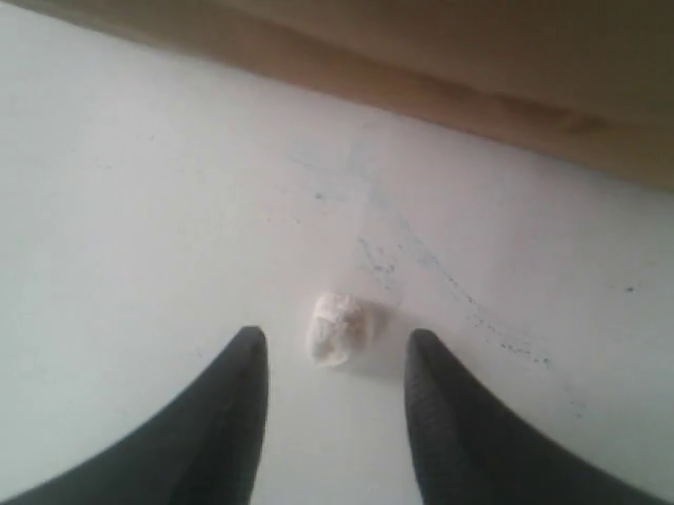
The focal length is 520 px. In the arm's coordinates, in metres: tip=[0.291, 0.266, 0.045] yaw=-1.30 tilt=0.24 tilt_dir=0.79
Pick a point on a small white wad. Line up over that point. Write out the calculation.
Small white wad: pixel (337, 327)
Spot straight below the gripper: (346, 321)
Offset right in the picture ≈ -0.002 m
Offset up in the picture ≈ -0.001 m
Picture right, in the arm's axes = (cos(yaw), sin(yaw)) = (cos(-1.30), sin(-1.30)) = (0.267, -0.964)
Picture up, in the arm's axes = (-sin(yaw), cos(yaw)) = (0.964, 0.267)
Move = offset right × picture right + offset up × picture up = -0.002 × (0.267, -0.964) + (-0.001) × (0.964, 0.267) = (-0.001, 0.002) m
New position = tip + move = (0.291, 0.266) + (-0.001, 0.002) = (0.290, 0.268) m
Distance to move = √((-0.001)² + 0.002²) = 0.002 m
Lined up before the move (within 0.02 m)? 0.002 < 0.02, so yes
